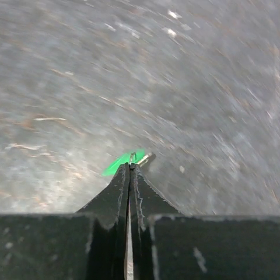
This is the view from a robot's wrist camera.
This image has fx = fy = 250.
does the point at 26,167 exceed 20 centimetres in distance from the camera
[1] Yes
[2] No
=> 1
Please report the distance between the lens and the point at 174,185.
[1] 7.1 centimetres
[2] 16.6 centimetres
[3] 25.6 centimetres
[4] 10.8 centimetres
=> 3
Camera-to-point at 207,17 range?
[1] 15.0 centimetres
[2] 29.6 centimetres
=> 2
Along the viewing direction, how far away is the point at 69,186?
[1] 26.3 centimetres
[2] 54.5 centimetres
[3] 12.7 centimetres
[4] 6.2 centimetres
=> 1
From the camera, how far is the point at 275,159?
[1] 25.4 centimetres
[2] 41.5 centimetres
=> 1
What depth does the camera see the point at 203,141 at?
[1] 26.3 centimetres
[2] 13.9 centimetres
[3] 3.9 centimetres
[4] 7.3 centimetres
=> 1
